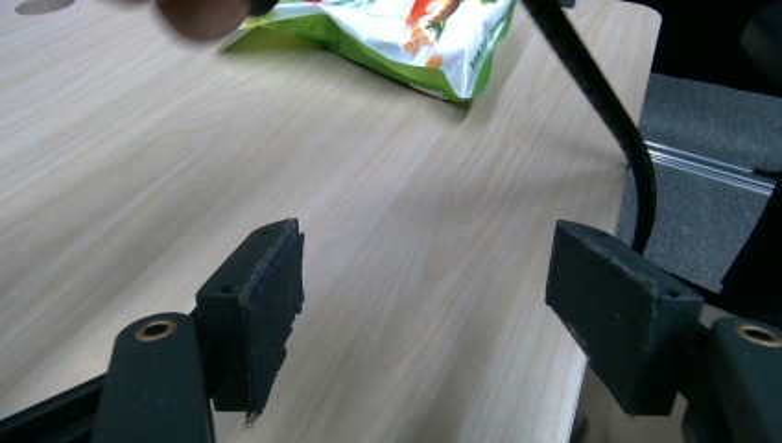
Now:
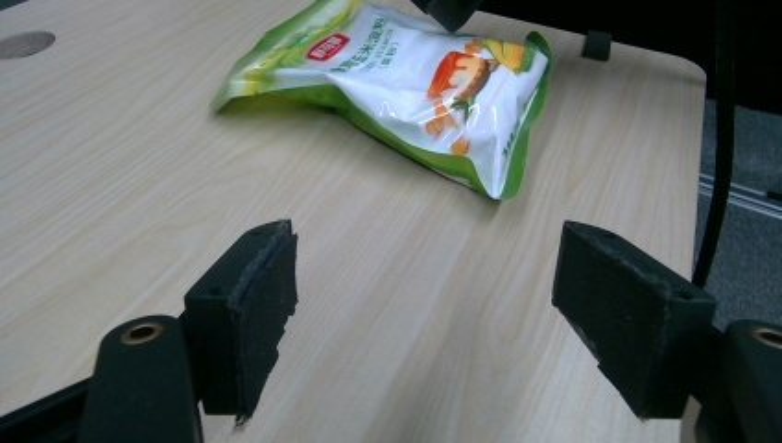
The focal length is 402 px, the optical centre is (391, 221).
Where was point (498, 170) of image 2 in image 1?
[466, 78]
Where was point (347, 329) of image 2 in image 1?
[336, 197]
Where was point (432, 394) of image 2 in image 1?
[406, 238]
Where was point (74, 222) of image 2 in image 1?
[102, 129]
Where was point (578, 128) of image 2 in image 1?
[542, 57]
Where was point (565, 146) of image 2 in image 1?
[529, 70]
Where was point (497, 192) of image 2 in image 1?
[465, 95]
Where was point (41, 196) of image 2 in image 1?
[72, 112]
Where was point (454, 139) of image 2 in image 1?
[429, 56]
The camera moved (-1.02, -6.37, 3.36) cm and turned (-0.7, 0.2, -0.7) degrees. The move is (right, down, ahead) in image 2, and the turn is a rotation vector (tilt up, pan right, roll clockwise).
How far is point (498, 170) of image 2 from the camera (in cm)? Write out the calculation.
In image 1: (466, 78)
Lens distortion: small
Without the rotation = (466, 78) rotated by (0.7, -0.2, 0.7) degrees = (467, 73)
Shift in y = 73 - 170 = -97 px
Pixels from centre = 73 - 221 = -148 px
Depth = (focal length · move down - pixels from centre · move ahead) / shift = (402 · (-6.37) - (-148) · 3.36) / (-97) = (-2560.74 - (-497.28)) / (-97) = -2063.46 / (-97) = 21.3 cm
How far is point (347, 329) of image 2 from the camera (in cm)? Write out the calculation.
In image 1: (336, 197)
Lens distortion: small
Without the rotation = (336, 197) rotated by (0.7, -0.2, 0.7) degrees = (335, 191)
Shift in y = 191 - 329 = -138 px
Pixels from centre = 191 - 221 = -30 px
Depth = (focal length · move down - pixels from centre · move ahead) / shift = (402 · (-6.37) - (-30) · 3.36) / (-138) = (-2560.74 - (-100.8)) / (-138) = -2459.94 / (-138) = 17.8 cm
